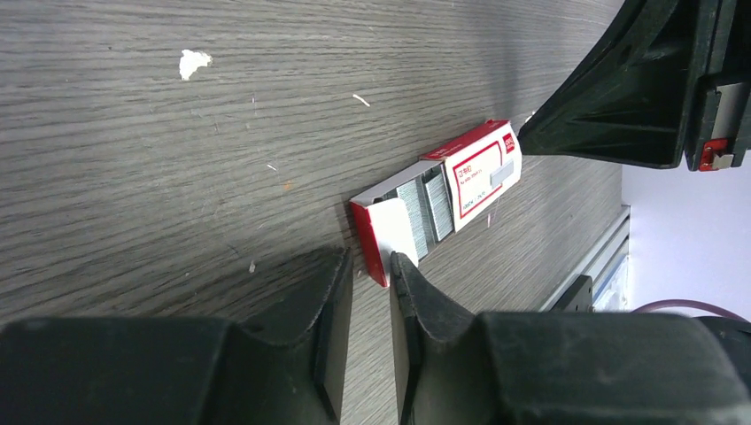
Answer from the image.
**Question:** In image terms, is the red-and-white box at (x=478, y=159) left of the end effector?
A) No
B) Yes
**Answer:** A

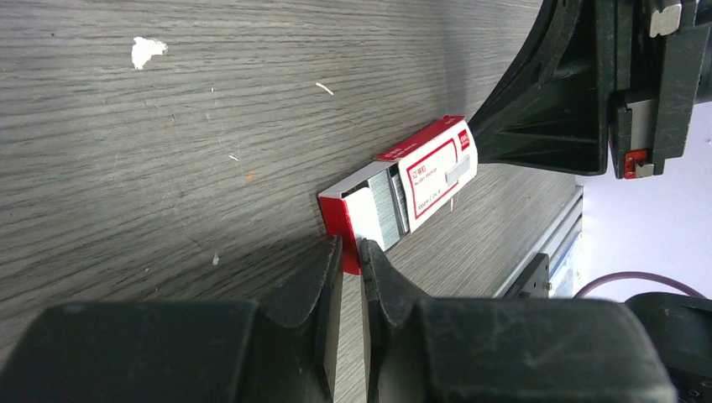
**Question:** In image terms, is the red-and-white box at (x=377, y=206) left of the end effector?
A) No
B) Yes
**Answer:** A

